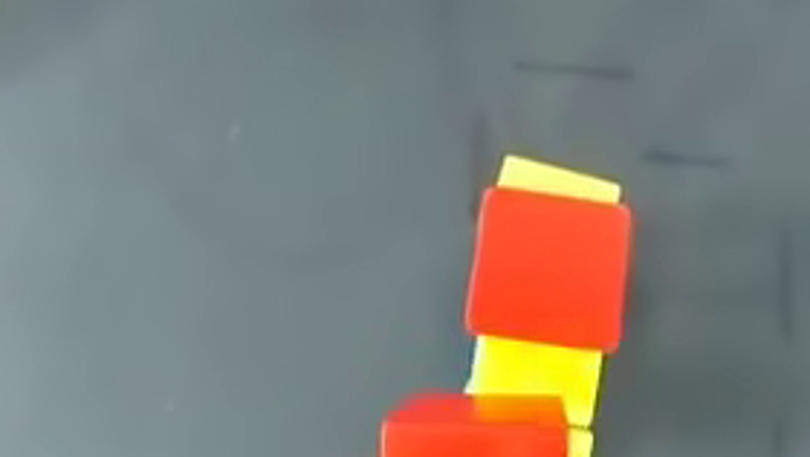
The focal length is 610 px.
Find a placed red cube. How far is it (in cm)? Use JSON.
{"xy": [551, 267], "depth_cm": 11.8}
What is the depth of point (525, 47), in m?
0.252
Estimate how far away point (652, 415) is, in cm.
22.6
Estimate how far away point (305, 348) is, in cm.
23.6
